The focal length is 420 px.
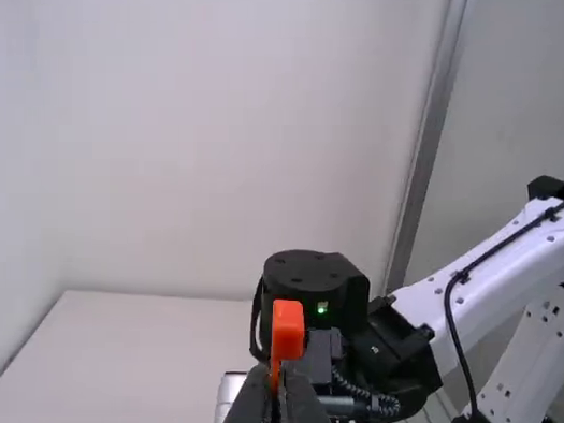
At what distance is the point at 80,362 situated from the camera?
762 millimetres

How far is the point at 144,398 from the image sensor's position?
27.45 inches

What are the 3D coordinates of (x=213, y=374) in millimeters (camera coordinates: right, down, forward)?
(-130, 308, 775)

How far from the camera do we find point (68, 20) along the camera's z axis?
2.638 ft

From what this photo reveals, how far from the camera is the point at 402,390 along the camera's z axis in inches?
11.82

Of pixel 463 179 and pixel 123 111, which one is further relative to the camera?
pixel 463 179

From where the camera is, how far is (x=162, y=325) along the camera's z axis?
89.7 centimetres

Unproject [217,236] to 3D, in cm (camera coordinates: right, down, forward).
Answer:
(-15.1, 6.0, 98.1)

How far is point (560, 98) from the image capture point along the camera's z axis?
886mm

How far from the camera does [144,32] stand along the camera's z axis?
0.822 meters

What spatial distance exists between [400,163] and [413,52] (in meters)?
0.233

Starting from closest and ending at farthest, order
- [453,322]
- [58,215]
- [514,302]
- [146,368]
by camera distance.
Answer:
[453,322]
[514,302]
[146,368]
[58,215]

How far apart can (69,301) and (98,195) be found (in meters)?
0.256

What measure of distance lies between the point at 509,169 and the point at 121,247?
0.898 m

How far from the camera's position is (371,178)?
37.89 inches

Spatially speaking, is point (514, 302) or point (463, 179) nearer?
point (514, 302)

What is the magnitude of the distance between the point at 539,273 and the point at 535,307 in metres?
0.100

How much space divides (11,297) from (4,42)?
1.509 ft

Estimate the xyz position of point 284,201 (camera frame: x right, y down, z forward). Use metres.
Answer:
(0.004, -0.023, 0.965)

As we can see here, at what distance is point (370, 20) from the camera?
2.776ft

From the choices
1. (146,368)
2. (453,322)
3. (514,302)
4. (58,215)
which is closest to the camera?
(453,322)

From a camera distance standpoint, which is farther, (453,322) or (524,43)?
(524,43)

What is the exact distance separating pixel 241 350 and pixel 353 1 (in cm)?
72.9
